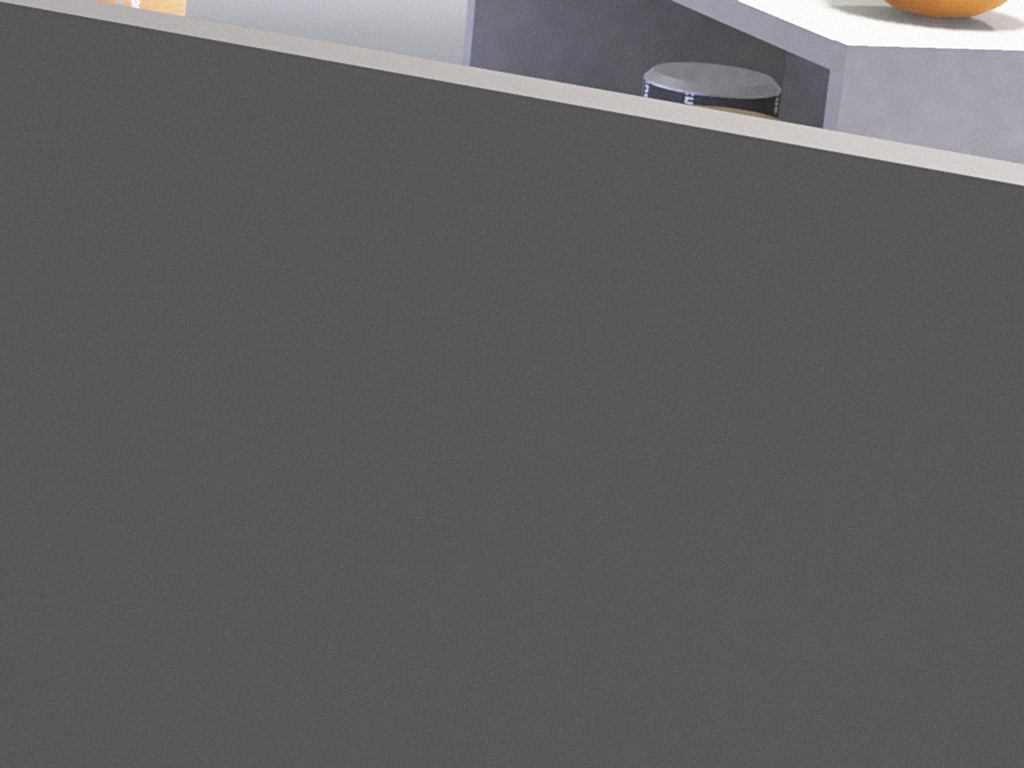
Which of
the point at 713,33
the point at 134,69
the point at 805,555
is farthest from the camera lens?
the point at 713,33

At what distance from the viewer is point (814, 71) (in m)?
1.42

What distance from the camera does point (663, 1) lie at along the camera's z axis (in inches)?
55.89

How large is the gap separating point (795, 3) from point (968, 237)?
1.968ft

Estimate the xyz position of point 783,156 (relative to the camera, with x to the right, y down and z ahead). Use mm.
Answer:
(52, -44, 536)

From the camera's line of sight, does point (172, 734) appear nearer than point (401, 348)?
No

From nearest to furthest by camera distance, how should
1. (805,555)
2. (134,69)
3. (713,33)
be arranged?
(805,555), (134,69), (713,33)

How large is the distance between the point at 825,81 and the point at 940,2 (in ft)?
1.08

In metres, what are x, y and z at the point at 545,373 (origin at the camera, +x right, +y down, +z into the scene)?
(0.007, -0.002, 0.570)

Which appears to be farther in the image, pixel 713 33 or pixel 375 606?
pixel 713 33

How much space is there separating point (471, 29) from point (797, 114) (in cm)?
18.0

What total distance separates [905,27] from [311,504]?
537 millimetres

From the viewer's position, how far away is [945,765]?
21.63 inches

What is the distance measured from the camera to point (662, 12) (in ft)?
4.66

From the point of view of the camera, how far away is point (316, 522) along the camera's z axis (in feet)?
1.98

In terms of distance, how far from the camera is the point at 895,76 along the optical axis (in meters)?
1.03

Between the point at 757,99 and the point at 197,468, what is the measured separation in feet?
2.43

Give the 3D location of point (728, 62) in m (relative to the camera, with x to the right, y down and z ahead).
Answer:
(0.112, -0.166, 1.443)

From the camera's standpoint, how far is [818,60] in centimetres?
104.1

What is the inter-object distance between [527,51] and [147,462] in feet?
2.66

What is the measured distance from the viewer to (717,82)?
131.4 cm

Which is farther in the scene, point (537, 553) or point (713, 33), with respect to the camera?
point (713, 33)

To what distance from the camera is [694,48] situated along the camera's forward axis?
1.43 metres
